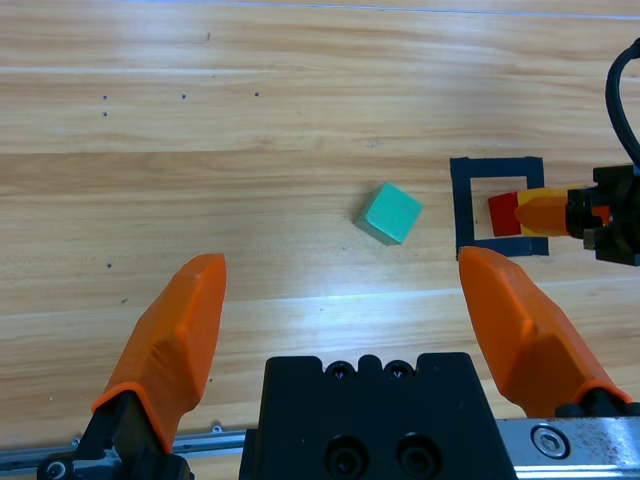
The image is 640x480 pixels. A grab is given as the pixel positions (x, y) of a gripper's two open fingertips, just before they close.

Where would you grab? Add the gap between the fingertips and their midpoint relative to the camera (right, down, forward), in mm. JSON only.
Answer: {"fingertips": [[356, 198], [411, 234]], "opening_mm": 63, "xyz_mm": [61, -25, 371]}

